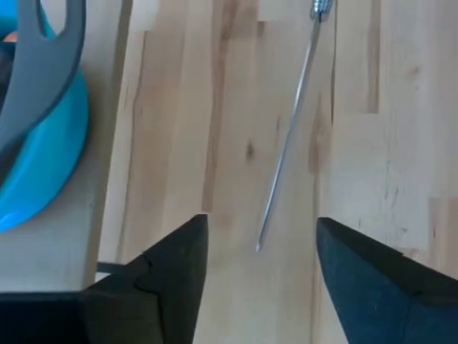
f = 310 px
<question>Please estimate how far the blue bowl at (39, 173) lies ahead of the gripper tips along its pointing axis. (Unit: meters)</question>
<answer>0.058 metres</answer>
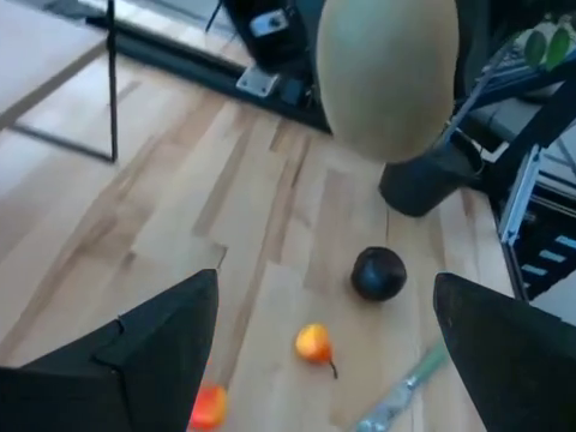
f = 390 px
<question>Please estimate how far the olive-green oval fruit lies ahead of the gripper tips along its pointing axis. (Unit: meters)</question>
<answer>0.031 metres</answer>
